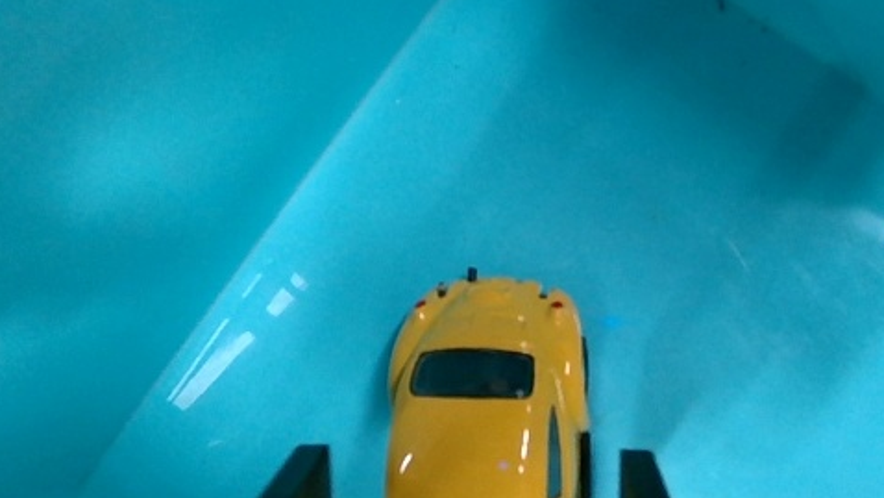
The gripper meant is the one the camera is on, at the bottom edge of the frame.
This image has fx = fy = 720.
> Distance of the car @ [485, 478] from the gripper fingertips? Tell me briefly.
It measures 21 mm.
